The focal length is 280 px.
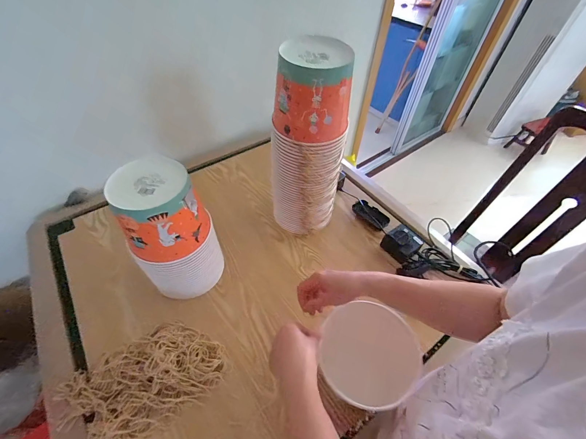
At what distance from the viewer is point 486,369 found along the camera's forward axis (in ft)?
0.921

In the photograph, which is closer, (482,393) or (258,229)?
(482,393)

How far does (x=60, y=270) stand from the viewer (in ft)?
2.181

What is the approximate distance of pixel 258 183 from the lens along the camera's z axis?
0.828m

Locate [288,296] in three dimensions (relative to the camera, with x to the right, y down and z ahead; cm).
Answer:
(-1.0, 17.7, 63.5)

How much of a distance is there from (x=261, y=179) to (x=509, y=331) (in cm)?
66.8

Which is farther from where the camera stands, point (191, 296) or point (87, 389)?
point (191, 296)

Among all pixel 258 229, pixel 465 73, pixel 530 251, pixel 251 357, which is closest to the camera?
pixel 251 357

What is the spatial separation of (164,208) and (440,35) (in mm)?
2186

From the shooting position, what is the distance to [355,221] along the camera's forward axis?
0.772m

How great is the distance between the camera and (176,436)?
466 millimetres

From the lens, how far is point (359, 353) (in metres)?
0.598

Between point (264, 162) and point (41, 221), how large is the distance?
679 millimetres

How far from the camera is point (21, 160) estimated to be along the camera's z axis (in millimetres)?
740

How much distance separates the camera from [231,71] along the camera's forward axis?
642 mm

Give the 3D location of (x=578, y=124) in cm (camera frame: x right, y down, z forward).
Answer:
(88.8, -29.7, 85.6)

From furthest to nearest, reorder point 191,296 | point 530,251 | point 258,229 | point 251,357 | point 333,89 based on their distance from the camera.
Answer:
1. point 530,251
2. point 258,229
3. point 191,296
4. point 251,357
5. point 333,89

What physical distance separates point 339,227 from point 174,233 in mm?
442

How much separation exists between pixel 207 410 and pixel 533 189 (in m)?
1.297

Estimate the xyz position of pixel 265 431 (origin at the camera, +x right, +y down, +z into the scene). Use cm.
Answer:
(-4.8, 37.4, 48.6)

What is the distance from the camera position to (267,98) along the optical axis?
2.243ft

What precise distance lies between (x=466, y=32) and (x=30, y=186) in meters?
2.507
